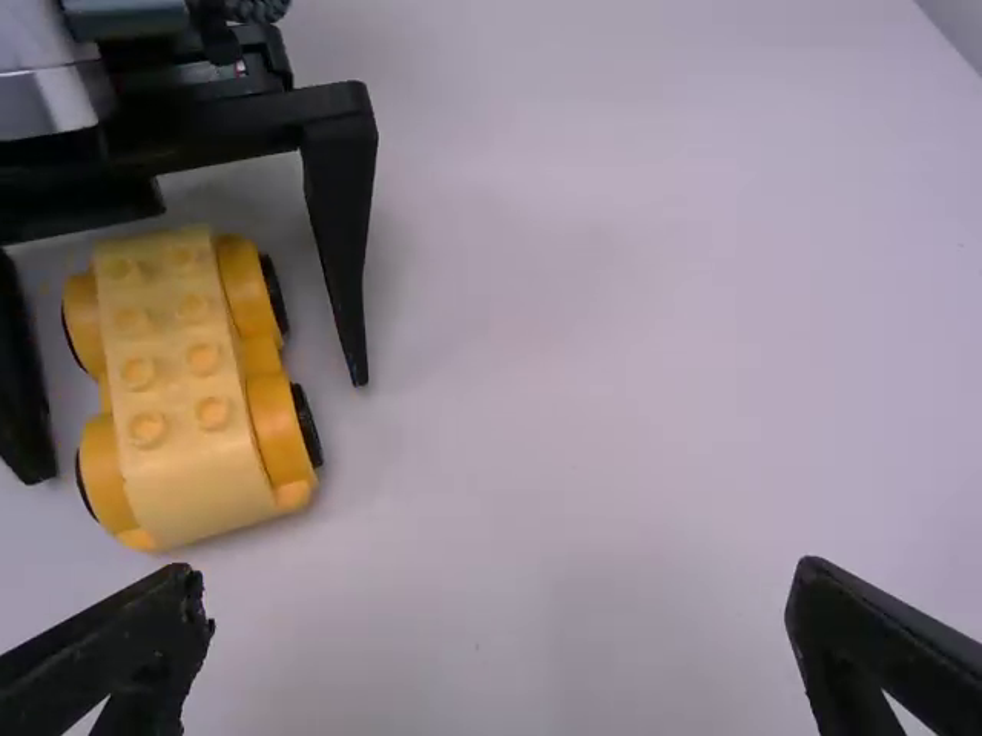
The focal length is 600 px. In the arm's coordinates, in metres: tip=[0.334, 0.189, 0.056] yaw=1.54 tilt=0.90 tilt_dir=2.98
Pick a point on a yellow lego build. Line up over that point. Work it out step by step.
Yellow lego build: at (200, 448)
Going straight down, the gripper lands at: (450, 624)
Error right in the image ~ -0.067 m
Error up in the image ~ 0.039 m
Image right, in the arm's axes = (cos(yaw), sin(yaw)) = (cos(1.54), sin(1.54)) = (0.031, 1.000)
Image up, in the arm's axes = (-sin(yaw), cos(yaw)) = (-1.000, 0.031)
Move = error right * image right + error up * image up = -0.067 * (0.031, 1.000) + 0.039 * (-1.000, 0.031) = (-0.041, -0.066) m
New position = tip + move = (0.334, 0.189) + (-0.041, -0.066) = (0.293, 0.123) m
Distance to move = sqrt((-0.041)**2 + (-0.066)**2) = 0.078 m
Already lined up (within 0.02 m)? 0.078 >= 0.02, so no
